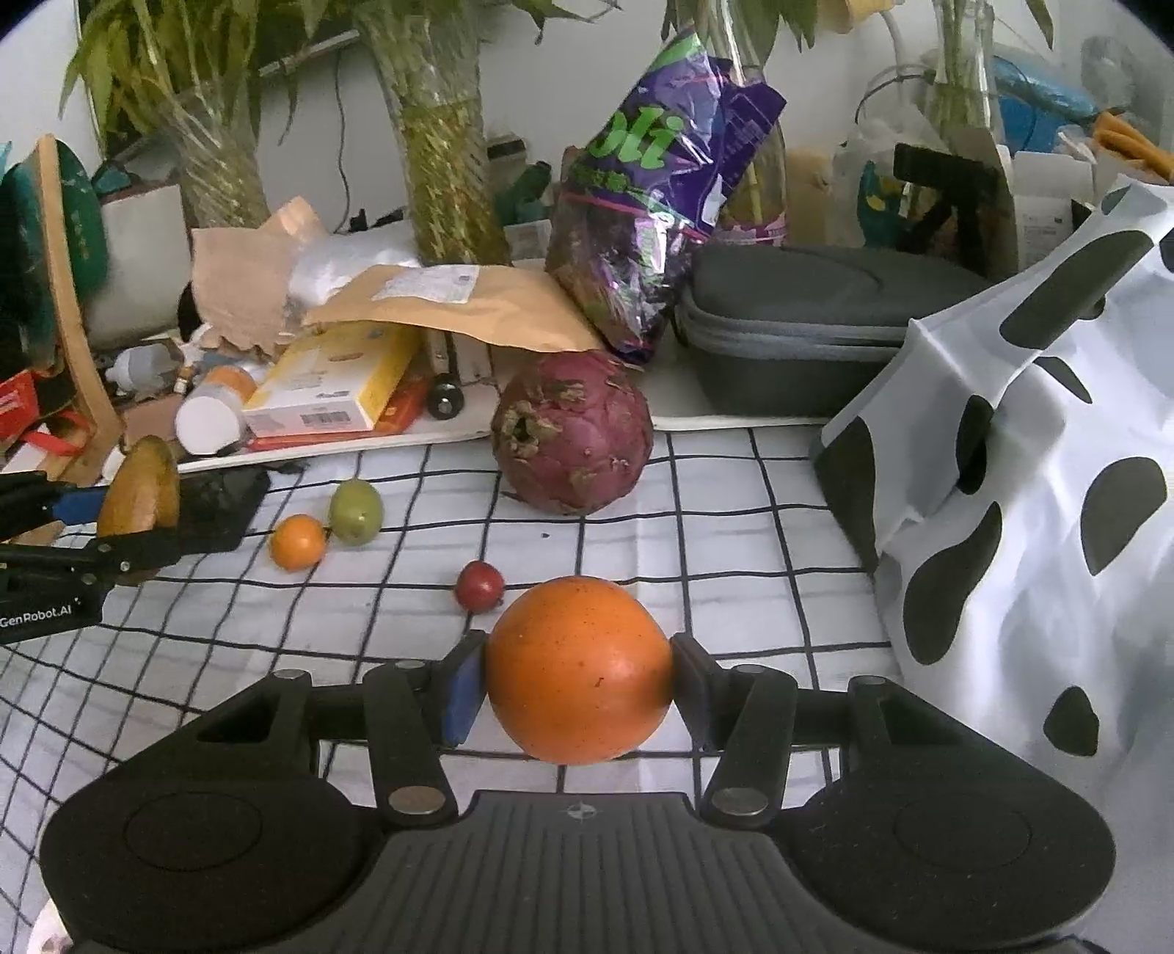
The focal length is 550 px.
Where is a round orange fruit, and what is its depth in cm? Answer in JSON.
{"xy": [581, 668], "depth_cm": 11.1}
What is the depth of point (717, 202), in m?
0.296
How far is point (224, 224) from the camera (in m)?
0.375
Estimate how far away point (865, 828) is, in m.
0.047
